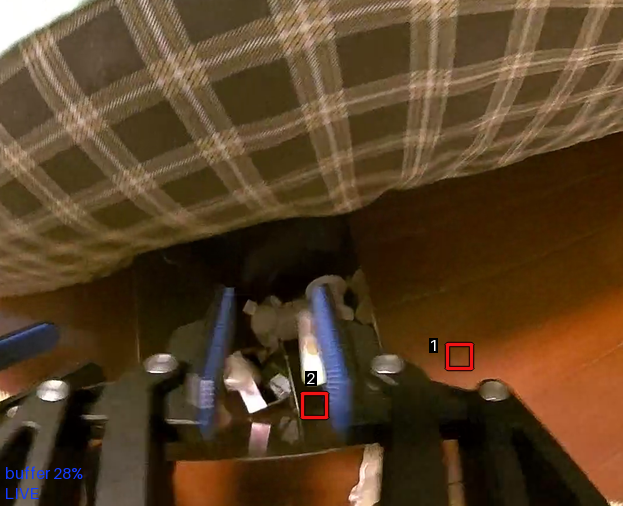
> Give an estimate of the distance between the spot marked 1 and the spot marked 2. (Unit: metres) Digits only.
0.193
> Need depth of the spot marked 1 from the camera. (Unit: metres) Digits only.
0.426
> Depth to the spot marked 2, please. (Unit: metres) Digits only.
0.390
